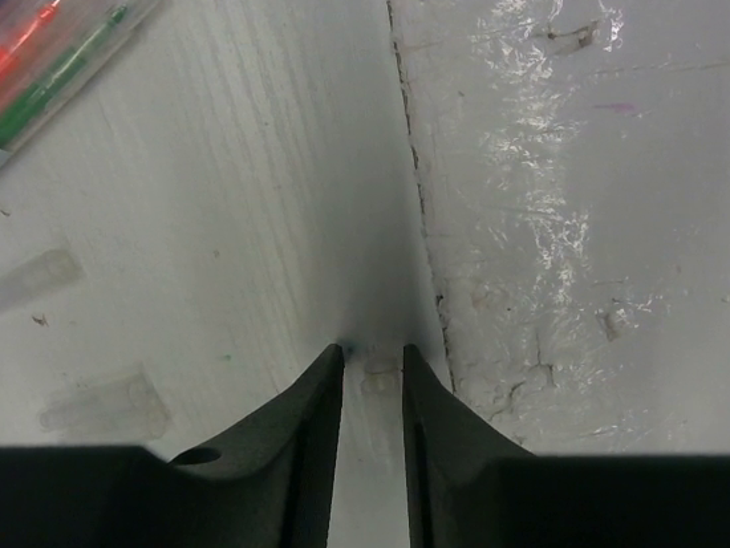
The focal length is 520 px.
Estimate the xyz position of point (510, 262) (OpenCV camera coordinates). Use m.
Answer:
(0.038, -0.003, 0.134)

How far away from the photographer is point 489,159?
0.126 meters

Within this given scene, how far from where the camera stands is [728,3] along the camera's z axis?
11.0cm

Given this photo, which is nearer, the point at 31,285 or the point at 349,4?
the point at 349,4

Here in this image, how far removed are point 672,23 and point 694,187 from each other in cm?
3.9

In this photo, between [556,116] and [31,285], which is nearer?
[556,116]

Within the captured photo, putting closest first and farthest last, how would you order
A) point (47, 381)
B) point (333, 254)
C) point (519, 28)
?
point (519, 28)
point (333, 254)
point (47, 381)

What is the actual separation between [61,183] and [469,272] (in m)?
0.109

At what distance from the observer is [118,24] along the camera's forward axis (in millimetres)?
124

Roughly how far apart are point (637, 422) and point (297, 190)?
0.119 m

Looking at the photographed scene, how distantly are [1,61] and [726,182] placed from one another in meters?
0.175

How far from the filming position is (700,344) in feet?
0.451

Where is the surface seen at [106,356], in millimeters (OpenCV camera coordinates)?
(-77, 25, 157)

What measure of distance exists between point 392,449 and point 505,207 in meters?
0.084

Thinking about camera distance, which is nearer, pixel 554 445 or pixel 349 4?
pixel 349 4

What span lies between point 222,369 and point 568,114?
11.8 centimetres

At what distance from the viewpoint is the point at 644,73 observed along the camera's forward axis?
0.116 meters

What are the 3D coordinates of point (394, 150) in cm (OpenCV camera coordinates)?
(0.8, -3.1, 13.0)

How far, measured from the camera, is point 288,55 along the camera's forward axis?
0.124 meters

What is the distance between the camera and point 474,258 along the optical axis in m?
0.135

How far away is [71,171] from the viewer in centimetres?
13.8

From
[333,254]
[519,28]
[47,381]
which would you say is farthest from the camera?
[47,381]

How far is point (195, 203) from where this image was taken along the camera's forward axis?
0.455 ft
